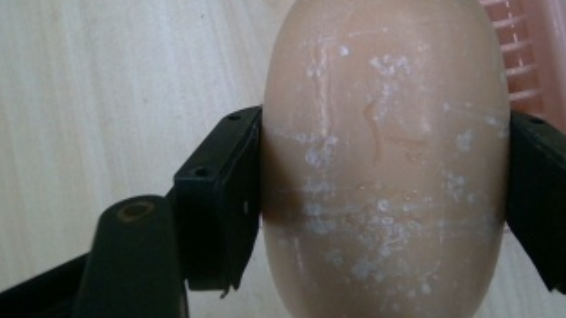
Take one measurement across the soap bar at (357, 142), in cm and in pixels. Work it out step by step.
Actual span ≈ 4.7 cm
Endpoints: (263, 142), (507, 142)
Span in pixels = 507 - 263 = 244 px
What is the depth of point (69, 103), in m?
0.173
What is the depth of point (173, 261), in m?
0.053
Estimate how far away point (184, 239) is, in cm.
6.6
